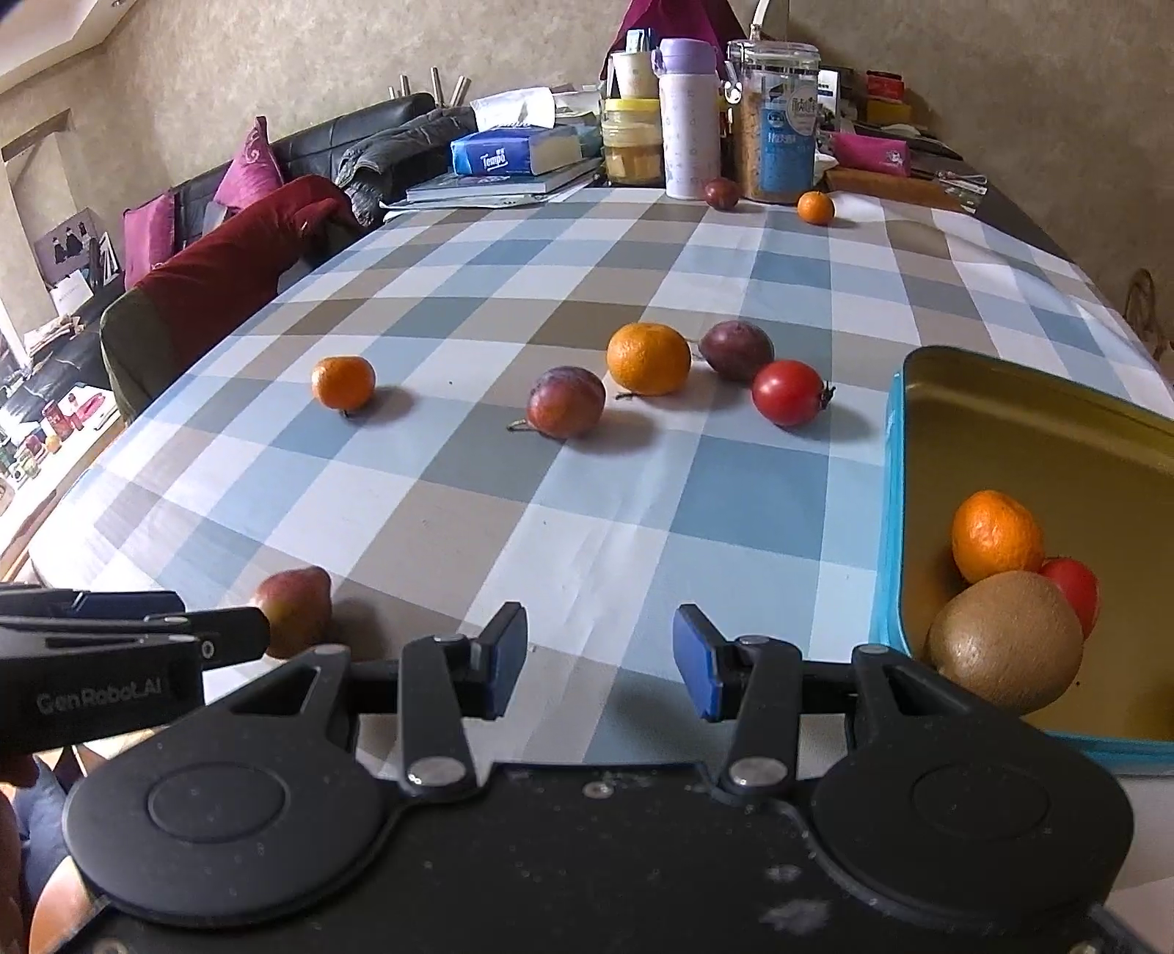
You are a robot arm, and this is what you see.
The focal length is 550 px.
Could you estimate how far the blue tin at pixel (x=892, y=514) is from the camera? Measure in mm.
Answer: About 188 mm
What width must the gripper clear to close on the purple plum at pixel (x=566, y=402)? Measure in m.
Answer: About 0.036 m
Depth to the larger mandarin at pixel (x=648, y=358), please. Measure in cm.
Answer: About 27.0 cm
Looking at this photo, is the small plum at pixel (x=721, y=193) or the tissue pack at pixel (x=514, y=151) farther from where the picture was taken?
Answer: The tissue pack
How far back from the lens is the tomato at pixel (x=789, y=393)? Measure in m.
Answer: About 0.249 m
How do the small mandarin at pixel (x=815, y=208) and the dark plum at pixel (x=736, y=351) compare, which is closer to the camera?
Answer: The dark plum
